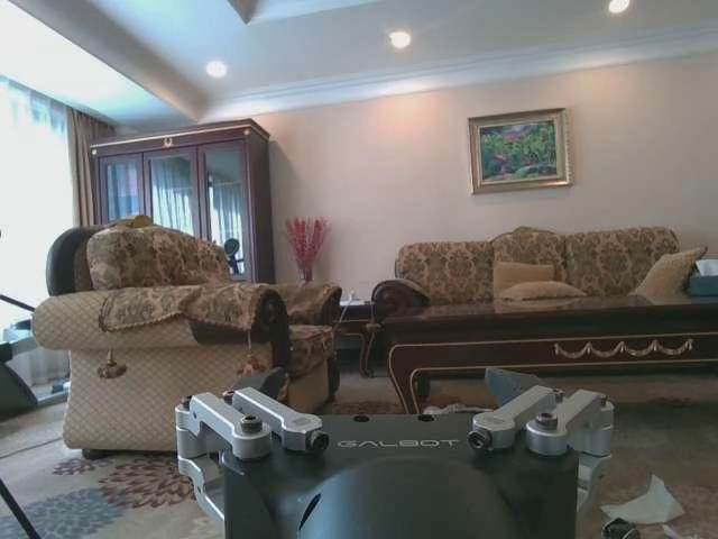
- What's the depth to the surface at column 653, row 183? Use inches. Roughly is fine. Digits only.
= 135
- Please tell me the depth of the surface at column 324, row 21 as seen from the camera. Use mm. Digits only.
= 3071
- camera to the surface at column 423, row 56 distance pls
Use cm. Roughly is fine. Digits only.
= 362
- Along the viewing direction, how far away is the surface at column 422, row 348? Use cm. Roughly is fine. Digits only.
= 165
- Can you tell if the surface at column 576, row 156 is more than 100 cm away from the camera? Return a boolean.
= True
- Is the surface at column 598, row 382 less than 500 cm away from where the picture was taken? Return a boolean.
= True
